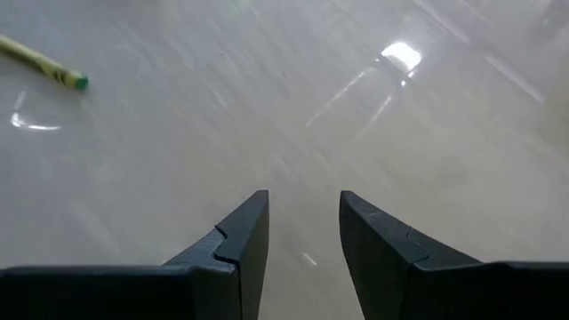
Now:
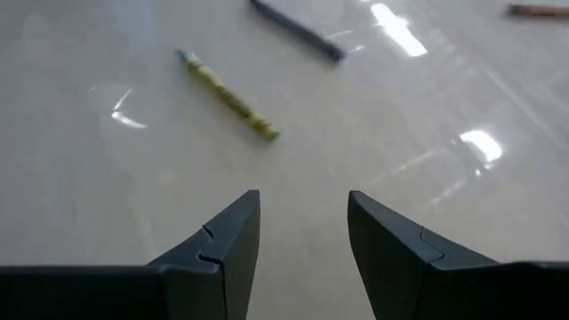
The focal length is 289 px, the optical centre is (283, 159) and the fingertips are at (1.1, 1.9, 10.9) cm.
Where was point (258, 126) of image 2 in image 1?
[58, 76]
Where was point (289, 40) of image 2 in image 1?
out of view
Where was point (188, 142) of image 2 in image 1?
out of view
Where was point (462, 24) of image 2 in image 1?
out of view
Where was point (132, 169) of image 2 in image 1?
out of view
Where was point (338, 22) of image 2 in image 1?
out of view
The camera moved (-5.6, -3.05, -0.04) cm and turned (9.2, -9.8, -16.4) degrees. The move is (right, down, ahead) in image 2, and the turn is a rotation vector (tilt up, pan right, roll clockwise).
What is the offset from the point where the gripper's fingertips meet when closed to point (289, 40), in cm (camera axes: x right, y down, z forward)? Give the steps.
Match in image 1: out of view, so can't triangulate
Depth ≈ 21.3 cm
Right of the camera = (x - centre x) * depth / focal length = (289 - 283) * 21.3 / 289 = 0.4 cm
Down from the camera = (y - centre y) * depth / focal length = (40 - 159) * 21.3 / 289 = -8.8 cm
From the fingertips = (right, down, depth) - fingertips = (0.4, -8.8, 21.3) - (1.1, 1.9, 10.9) = (-0.7, -10.7, 10.4) cm
Between the fingers? no
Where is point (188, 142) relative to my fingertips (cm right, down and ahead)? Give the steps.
Match in image 1: out of view, so can't triangulate
Depth ≈ 16.8 cm
Right of the camera = (x - centre x) * depth / focal length = (188 - 283) * 16.8 / 289 = -5.5 cm
Down from the camera = (y - centre y) * depth / focal length = (142 - 159) * 16.8 / 289 = -1.0 cm
From the fingertips = (right, down, depth) - fingertips = (-5.5, -1.0, 16.8) - (1.1, 1.9, 10.9) = (-6.6, -2.9, 5.9) cm
Between the fingers? no
